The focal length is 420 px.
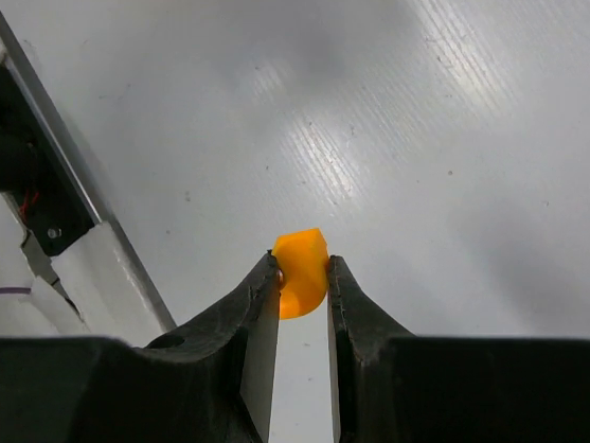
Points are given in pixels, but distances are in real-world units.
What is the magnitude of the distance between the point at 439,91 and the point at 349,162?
80mm

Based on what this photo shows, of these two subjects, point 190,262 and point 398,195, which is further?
point 190,262

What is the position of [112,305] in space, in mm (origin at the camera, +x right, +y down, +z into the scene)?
(-180, 83, 423)

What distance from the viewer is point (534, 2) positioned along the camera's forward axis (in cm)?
24.7

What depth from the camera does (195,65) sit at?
354mm

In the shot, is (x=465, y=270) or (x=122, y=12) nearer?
(x=465, y=270)

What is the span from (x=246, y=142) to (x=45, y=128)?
230 mm

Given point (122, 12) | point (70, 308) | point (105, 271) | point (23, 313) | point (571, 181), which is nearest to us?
point (571, 181)

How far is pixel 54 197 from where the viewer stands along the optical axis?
426mm

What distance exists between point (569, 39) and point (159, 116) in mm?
320

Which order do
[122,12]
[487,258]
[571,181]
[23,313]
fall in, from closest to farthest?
[571,181] < [487,258] < [122,12] < [23,313]

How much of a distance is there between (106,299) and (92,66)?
226mm

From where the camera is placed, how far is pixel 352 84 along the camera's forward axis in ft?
0.989

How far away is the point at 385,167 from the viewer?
0.984 feet

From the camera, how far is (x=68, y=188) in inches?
16.53

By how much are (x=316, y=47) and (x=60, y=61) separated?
0.269 metres

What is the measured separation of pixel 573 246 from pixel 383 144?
5.58 inches

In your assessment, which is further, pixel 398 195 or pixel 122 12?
pixel 122 12

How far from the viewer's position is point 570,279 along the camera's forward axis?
0.853ft

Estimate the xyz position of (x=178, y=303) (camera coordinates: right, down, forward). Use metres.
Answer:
(-0.108, 0.076, 0.395)

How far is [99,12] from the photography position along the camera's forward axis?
1.273 ft

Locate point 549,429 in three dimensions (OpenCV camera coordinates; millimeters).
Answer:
(18, 15, 29)

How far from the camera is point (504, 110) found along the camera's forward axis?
263 millimetres
